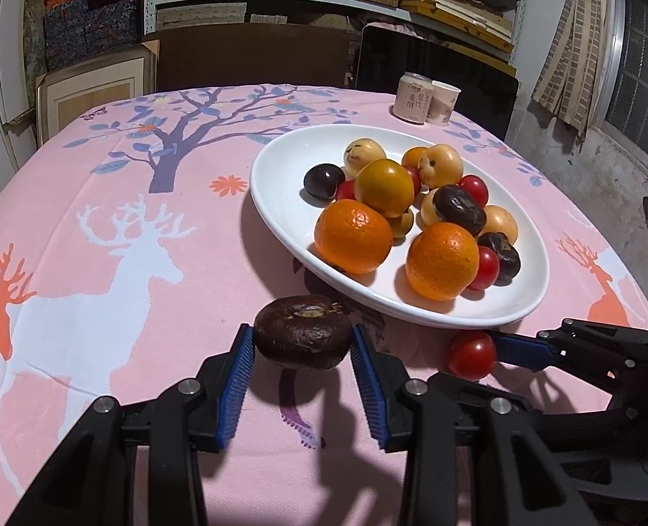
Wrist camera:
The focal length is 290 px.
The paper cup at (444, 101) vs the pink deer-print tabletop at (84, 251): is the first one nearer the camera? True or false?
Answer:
false
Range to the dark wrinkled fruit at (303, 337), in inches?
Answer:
4.3 in
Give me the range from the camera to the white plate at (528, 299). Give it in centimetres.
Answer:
15.8 cm
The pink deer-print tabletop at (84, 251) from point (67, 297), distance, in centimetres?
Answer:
4.2 cm
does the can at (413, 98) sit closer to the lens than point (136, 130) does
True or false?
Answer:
false
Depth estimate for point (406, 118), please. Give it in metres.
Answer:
0.469 m
